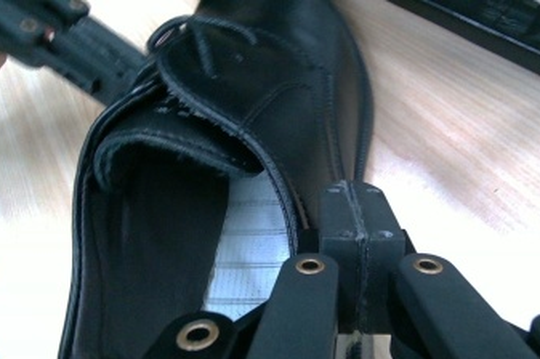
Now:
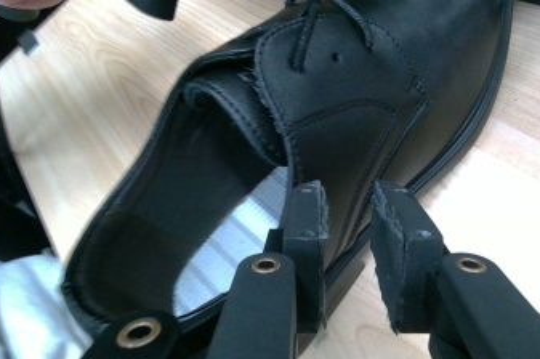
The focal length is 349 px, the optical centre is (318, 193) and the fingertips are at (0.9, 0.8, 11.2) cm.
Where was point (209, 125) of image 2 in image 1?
[135, 197]
